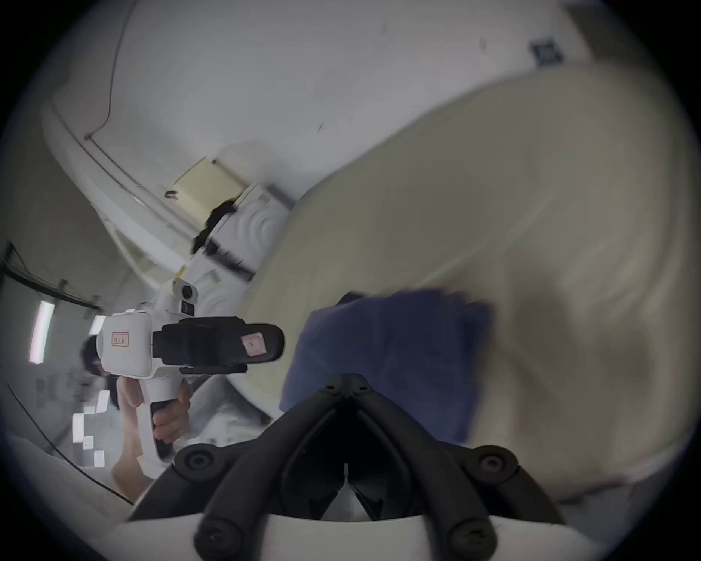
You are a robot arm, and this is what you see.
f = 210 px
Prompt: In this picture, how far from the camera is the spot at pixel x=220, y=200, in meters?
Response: It's 1.282 meters away.

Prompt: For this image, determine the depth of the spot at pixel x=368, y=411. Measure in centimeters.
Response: 7.2 centimeters.

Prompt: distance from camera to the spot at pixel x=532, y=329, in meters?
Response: 0.132 meters, roughly.

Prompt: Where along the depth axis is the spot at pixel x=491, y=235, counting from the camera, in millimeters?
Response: Roughly 211 millimeters from the viewpoint.

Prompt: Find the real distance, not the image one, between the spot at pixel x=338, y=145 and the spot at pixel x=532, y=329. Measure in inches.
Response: Best guess: 50.3 inches.

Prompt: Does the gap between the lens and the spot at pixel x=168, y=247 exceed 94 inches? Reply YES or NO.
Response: NO

